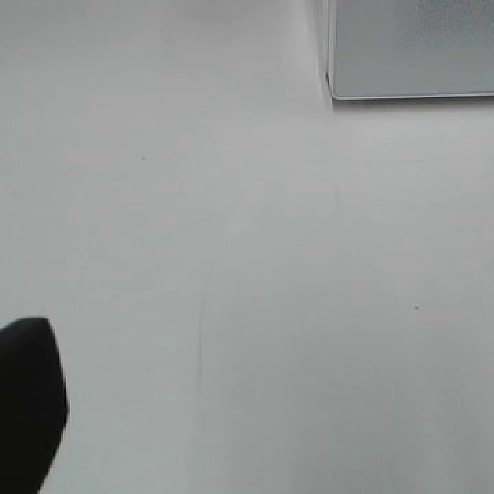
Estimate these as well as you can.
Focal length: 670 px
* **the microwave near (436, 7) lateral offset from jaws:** right by 8.5 cm
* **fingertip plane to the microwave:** 40.5 cm
